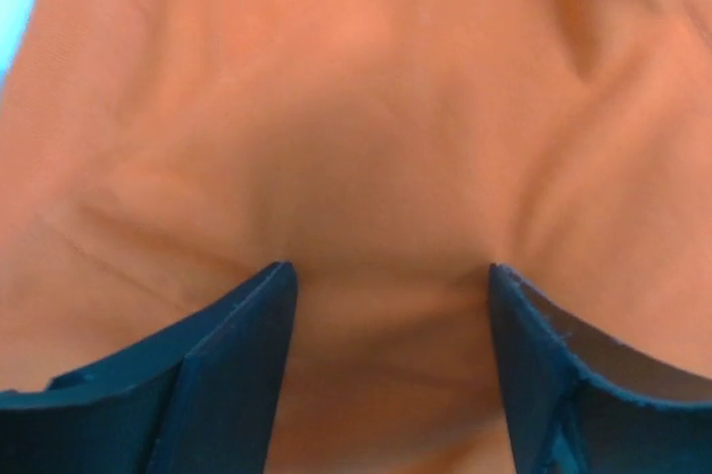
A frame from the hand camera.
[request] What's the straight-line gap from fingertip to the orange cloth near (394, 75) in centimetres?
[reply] 5.7 cm.
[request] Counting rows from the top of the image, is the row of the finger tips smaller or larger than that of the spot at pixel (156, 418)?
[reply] Smaller.
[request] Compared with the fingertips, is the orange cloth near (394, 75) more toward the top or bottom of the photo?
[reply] Top.
